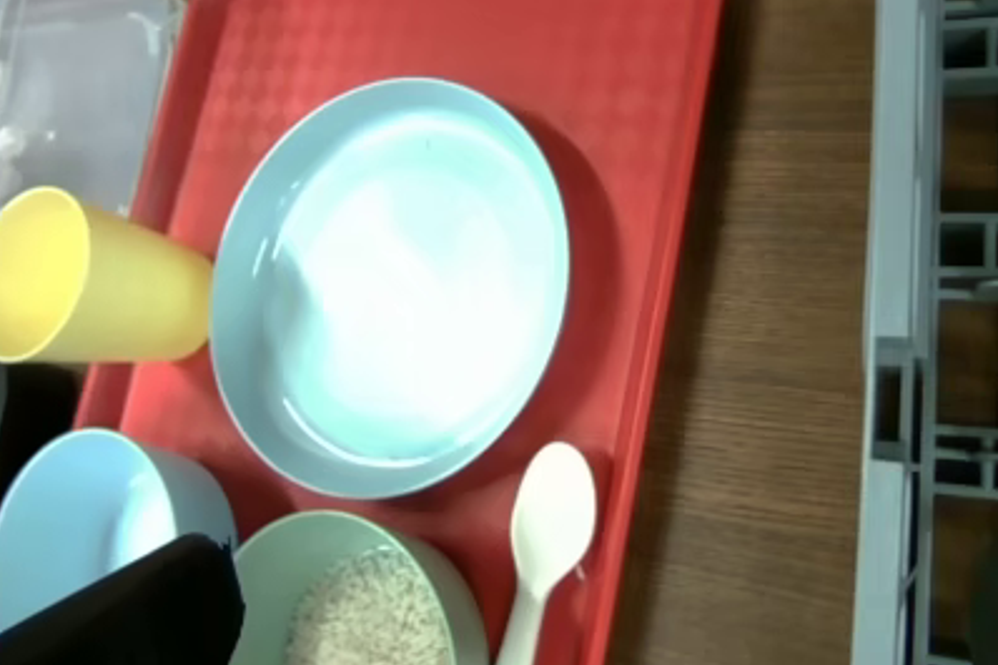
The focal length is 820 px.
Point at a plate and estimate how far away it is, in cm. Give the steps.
Pixel: (394, 247)
Edge pixels: (389, 81), (389, 495)
Size in pixels = 495 - 81 = 414 px
Real size ≈ 18.4 cm
Depth = focal length × real size / size in pixels = 820 × 18.4 / 414 = 36.4 cm
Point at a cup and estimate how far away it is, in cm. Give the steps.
Pixel: (89, 289)
Edge pixels: (89, 207), (89, 360)
Size in pixels = 360 - 207 = 153 px
Real size ≈ 6.7 cm
Depth = focal length × real size / size in pixels = 820 × 6.7 / 153 = 35.9 cm
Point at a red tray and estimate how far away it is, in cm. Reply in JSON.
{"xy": [545, 1], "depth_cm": 37.2}
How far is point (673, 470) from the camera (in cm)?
30.9
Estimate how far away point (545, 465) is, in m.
0.32
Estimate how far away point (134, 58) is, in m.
0.45
